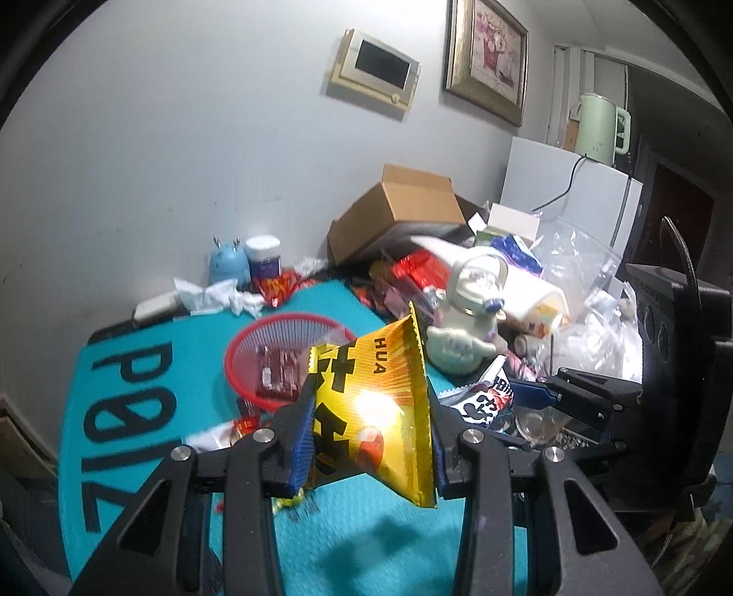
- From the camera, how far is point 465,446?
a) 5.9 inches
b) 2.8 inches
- b
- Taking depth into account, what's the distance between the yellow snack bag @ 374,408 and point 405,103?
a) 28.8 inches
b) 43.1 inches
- a
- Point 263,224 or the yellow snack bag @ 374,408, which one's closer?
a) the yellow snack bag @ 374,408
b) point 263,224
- a
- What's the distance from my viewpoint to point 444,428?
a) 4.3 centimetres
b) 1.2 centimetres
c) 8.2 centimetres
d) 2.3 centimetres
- c
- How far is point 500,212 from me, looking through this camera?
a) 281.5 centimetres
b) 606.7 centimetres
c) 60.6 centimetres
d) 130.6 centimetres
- c
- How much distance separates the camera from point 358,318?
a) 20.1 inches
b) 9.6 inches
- a
